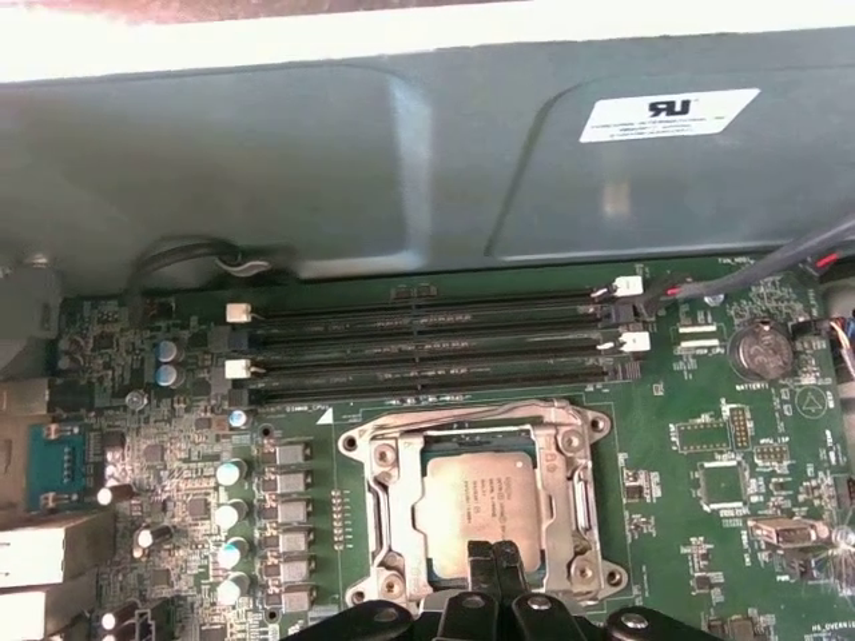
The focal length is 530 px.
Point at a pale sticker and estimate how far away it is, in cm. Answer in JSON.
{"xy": [672, 114], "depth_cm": 10.5}
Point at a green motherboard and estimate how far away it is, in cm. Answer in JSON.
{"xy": [714, 453], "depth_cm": 20.2}
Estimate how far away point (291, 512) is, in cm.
19.2
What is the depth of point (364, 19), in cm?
6.2
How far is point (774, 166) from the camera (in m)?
0.134
